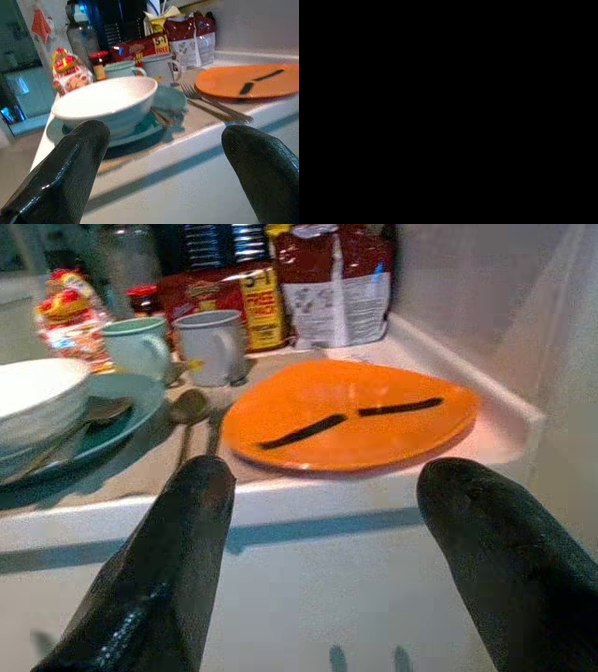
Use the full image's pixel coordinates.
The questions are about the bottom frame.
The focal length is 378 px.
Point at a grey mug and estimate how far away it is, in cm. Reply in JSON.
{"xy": [212, 341], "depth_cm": 42.9}
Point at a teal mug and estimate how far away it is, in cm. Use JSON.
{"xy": [141, 344], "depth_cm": 43.6}
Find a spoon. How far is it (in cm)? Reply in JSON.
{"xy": [186, 407], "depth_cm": 38.9}
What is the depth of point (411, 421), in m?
0.318
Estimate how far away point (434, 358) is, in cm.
40.7
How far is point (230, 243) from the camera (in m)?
0.665
